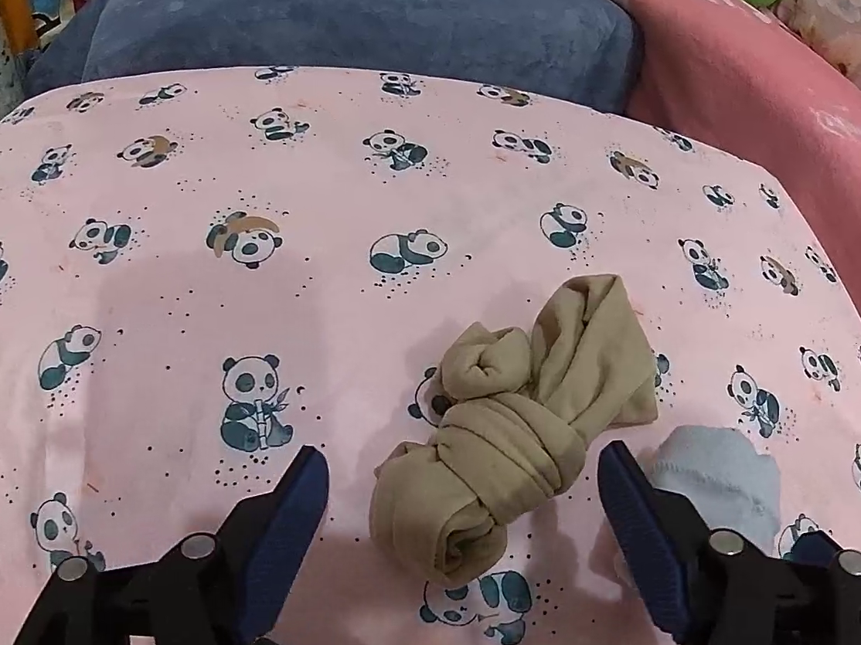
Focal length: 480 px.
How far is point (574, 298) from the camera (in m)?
0.154
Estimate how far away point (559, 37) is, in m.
0.532
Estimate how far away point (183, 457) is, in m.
0.132
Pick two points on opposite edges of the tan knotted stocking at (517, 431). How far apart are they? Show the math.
Real span ~ 5.3 cm
Opposite edges: (445, 352), (568, 488)
Apparent span = sqrt((568 - 445)**2 + (488 - 352)**2) = 183 px
